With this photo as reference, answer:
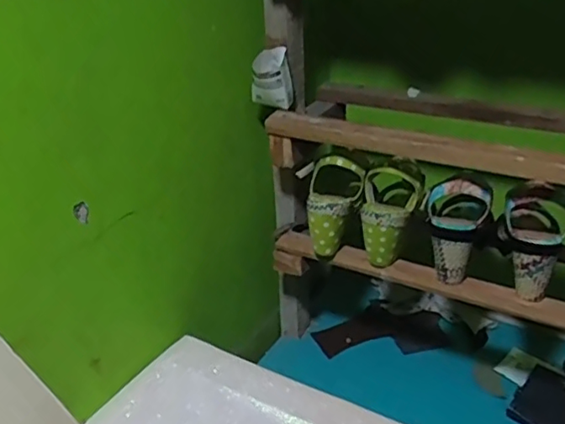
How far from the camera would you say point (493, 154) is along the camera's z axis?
0.717 m

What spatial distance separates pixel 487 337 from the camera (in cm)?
111.1

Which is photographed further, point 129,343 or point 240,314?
point 240,314

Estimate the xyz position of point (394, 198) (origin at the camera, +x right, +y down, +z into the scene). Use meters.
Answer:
(0.187, -0.023, 0.993)

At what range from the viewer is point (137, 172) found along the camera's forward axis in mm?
763

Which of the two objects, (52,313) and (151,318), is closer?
(52,313)

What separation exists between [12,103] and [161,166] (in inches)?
10.22

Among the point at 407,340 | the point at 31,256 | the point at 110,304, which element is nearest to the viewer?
the point at 31,256

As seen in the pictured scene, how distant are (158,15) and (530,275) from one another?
56.5 cm

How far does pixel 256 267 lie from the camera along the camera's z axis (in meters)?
1.052

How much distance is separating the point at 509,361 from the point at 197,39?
0.763 m

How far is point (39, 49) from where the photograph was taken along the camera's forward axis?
592 millimetres

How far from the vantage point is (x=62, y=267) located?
660 mm

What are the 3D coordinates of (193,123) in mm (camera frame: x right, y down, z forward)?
(-128, -128, 858)

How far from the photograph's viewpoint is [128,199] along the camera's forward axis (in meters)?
0.743

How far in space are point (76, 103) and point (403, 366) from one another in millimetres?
706

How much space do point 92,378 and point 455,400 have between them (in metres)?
0.580

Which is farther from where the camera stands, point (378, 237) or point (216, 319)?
point (216, 319)

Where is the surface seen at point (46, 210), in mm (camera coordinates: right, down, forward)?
(-250, -1, 633)

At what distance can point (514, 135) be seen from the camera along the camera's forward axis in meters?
0.873

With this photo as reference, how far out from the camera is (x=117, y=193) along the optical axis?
0.726 meters

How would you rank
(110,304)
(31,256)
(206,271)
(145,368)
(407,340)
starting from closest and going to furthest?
1. (31,256)
2. (110,304)
3. (145,368)
4. (206,271)
5. (407,340)

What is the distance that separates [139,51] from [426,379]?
70.3cm
